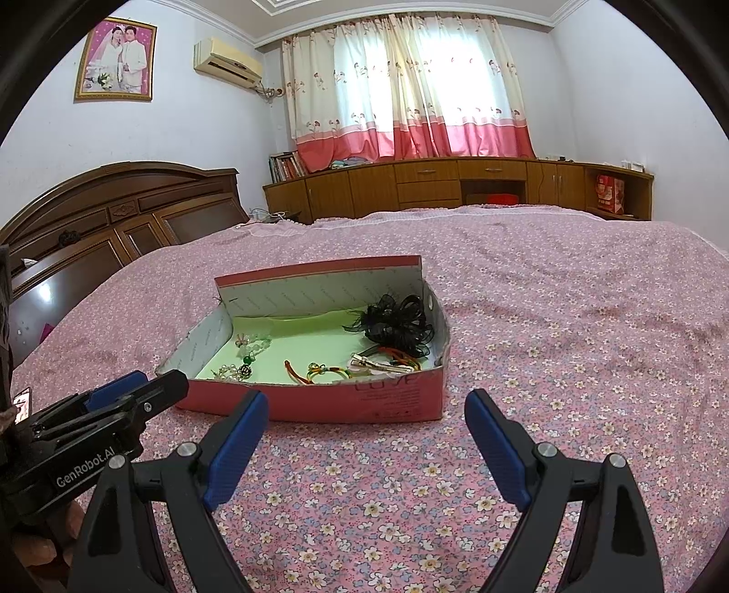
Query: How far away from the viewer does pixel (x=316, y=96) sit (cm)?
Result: 188.9 centimetres.
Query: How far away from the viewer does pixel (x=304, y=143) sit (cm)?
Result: 208.8 centimetres.
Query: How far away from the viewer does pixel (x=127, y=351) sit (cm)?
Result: 34.3 centimetres.
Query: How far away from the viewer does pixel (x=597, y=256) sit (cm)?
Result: 34.0 centimetres.
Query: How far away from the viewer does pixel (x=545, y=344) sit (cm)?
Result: 22.7 centimetres.
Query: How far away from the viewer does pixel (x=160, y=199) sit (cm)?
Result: 104.0 centimetres.
